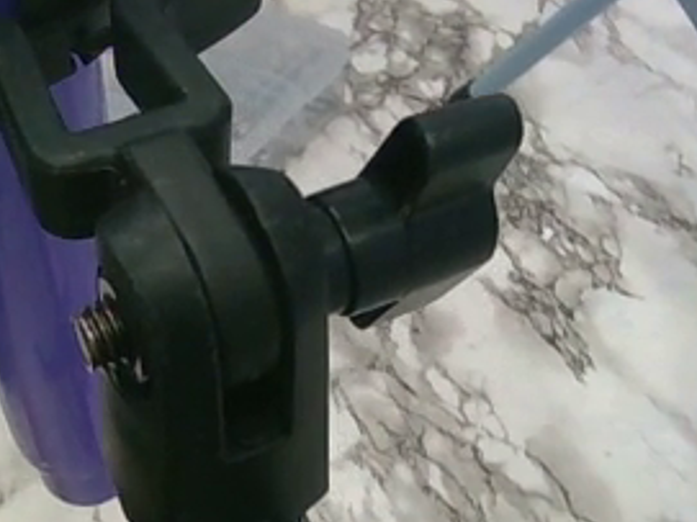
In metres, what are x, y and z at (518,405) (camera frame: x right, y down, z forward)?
(0.074, 0.063, 0.443)

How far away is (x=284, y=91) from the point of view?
540 mm

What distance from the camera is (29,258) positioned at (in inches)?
7.02

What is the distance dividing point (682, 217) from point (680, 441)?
13.6cm

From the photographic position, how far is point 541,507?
1.335 ft

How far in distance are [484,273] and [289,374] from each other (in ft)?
1.34

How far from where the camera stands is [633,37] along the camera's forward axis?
627 millimetres

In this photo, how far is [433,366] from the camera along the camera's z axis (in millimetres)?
460

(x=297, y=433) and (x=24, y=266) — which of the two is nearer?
(x=297, y=433)

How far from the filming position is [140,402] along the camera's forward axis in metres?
0.09

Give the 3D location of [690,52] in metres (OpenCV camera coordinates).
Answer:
(0.196, -0.118, 0.614)

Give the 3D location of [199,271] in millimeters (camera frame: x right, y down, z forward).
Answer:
(-13, 1, 87)

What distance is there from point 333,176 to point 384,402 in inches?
6.04

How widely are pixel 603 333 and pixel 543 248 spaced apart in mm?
59

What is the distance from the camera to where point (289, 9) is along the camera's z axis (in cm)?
66.7

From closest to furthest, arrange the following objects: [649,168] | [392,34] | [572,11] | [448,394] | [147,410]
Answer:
[147,410] < [448,394] < [572,11] < [649,168] < [392,34]

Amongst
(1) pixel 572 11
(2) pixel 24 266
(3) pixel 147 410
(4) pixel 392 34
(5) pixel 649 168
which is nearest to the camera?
(3) pixel 147 410

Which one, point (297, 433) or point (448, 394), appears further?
point (448, 394)

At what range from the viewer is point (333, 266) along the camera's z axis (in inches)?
3.78

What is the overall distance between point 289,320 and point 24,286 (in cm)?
10.7

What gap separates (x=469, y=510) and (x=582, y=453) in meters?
0.06

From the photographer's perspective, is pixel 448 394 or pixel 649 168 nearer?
pixel 448 394

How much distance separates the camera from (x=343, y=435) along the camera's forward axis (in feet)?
1.43
